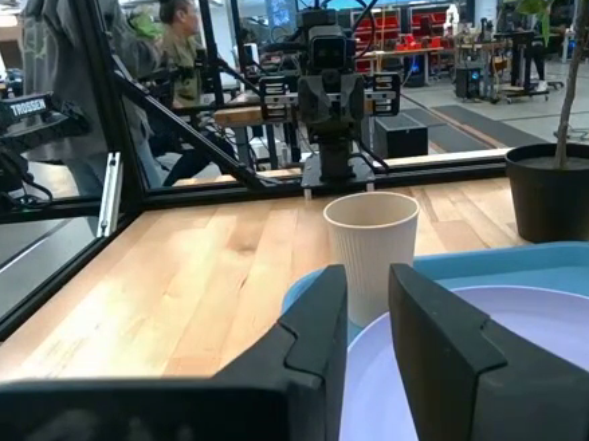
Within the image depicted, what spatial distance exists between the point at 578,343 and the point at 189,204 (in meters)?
0.625

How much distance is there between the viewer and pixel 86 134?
78.0cm

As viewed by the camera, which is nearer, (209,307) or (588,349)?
(588,349)

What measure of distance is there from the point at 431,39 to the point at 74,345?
5064 millimetres

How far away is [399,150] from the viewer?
2.365m

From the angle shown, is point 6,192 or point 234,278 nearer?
point 234,278

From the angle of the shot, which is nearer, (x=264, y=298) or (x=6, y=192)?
(x=264, y=298)

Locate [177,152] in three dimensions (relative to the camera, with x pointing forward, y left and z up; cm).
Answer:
(83.2, 21.7, 12.9)

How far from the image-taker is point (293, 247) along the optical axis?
571 mm

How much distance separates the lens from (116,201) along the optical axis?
0.705 m

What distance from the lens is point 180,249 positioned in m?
0.608

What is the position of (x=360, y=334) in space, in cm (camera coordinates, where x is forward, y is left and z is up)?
(34.6, -5.3, -9.1)

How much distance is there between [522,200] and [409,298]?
464mm

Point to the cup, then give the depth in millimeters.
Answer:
(370, 245), 335 millimeters

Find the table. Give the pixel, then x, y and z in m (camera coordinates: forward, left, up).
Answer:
(212,280), at (0.513, 0.093, -0.070)

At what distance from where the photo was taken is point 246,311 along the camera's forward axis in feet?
1.453

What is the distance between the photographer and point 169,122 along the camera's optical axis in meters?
0.736

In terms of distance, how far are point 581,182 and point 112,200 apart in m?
0.646

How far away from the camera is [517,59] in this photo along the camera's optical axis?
4585mm
